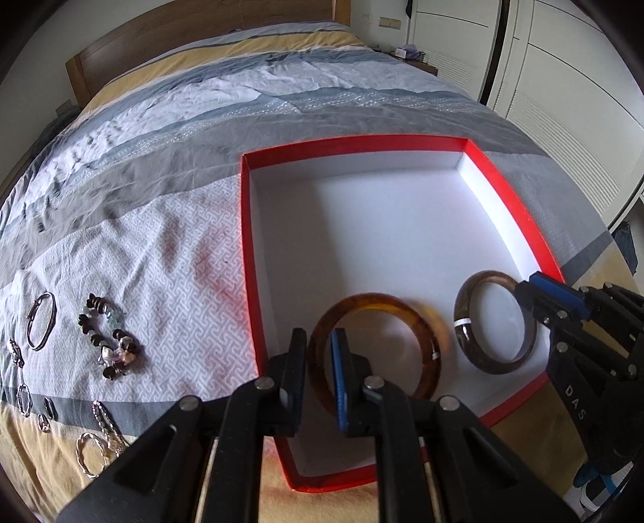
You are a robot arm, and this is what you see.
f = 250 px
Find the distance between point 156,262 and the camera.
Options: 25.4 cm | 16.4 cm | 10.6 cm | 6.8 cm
16.4 cm
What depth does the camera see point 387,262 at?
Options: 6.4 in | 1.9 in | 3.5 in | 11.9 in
6.4 in
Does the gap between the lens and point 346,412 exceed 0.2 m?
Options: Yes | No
No
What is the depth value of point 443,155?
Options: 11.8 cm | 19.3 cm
19.3 cm
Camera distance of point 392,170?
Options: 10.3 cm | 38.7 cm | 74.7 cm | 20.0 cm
20.0 cm
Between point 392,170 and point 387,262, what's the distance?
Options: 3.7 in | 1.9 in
3.7 in
